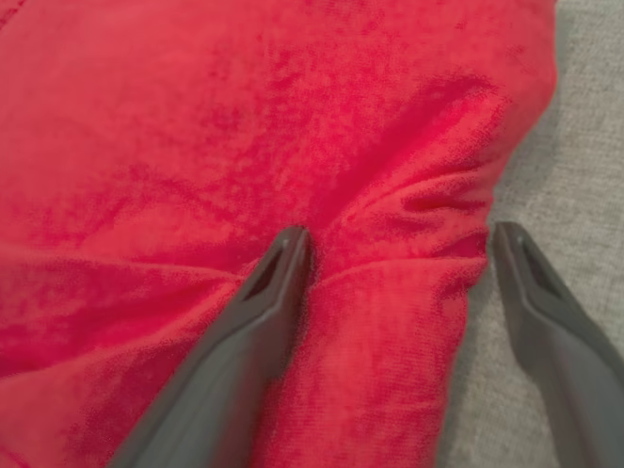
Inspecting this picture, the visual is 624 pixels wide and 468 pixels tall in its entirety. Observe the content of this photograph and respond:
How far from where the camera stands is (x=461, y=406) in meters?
0.09

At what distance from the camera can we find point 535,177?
0.11 m

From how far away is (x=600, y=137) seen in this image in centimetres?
10.9

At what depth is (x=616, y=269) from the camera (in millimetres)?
91

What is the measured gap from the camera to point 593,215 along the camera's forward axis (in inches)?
3.93

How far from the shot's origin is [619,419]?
2.40 inches

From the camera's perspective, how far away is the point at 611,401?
63 millimetres

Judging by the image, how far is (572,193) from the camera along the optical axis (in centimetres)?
10.5

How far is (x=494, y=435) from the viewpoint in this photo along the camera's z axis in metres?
0.09
